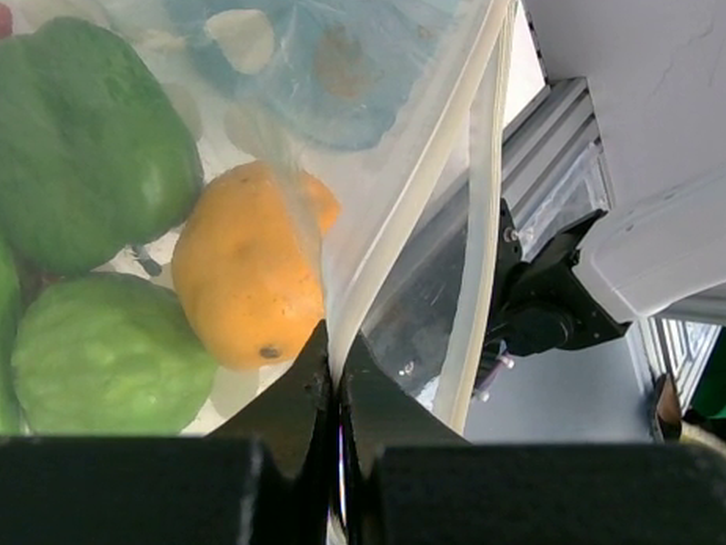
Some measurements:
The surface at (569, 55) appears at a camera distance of 0.651 metres.
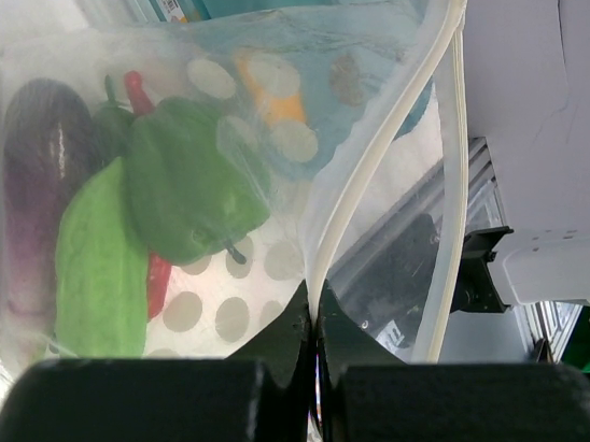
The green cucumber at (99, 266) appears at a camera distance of 0.234 metres.
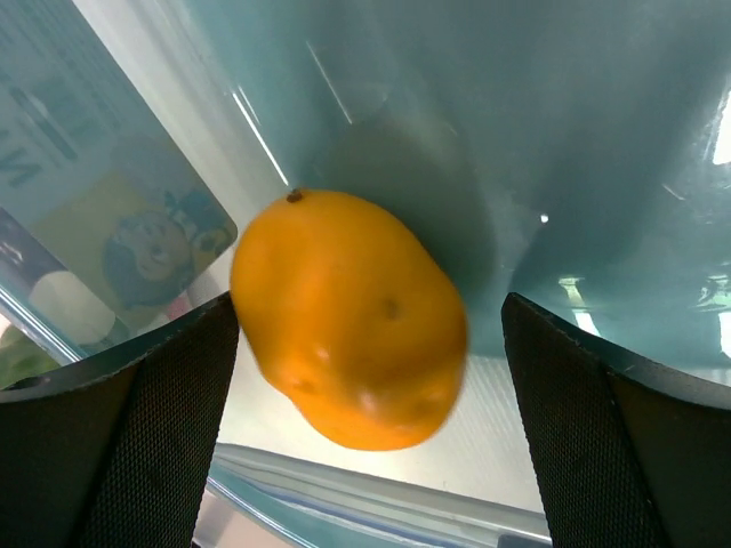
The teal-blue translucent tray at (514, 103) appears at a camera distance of 0.121 metres.
